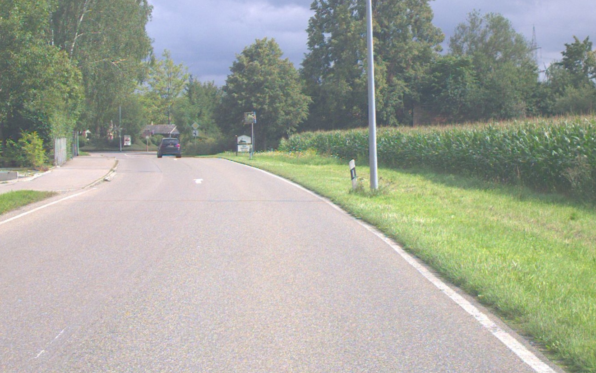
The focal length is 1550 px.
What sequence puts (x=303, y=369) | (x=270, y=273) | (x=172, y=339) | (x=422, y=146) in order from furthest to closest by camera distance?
(x=422, y=146), (x=270, y=273), (x=172, y=339), (x=303, y=369)

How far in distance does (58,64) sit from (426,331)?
6632 centimetres

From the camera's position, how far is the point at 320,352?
10621 mm

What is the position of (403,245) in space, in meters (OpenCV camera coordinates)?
(1.43, 0.80, 20.94)

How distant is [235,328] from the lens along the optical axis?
39.4 ft

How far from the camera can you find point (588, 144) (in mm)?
39168

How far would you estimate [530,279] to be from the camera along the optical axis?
48.3ft

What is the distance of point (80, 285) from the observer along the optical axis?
15633mm

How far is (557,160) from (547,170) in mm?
825

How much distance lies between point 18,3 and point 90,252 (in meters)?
51.1

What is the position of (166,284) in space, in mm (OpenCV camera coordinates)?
(-1320, 974, 15554)

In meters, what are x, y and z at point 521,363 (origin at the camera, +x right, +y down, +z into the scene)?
(1.45, 1.14, 10.07)

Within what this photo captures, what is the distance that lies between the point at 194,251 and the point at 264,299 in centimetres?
585

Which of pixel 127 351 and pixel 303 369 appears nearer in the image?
pixel 303 369

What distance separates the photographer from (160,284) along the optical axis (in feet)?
51.1

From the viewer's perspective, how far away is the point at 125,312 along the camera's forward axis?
13.0 meters

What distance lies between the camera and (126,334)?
11.6 meters

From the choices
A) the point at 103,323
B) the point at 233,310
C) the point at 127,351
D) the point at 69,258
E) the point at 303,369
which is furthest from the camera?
the point at 69,258

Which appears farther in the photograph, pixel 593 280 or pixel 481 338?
pixel 593 280

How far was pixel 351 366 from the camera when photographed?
32.9 ft

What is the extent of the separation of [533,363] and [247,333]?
96.2 inches

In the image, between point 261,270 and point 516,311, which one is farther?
point 261,270

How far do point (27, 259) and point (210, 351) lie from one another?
8728 millimetres
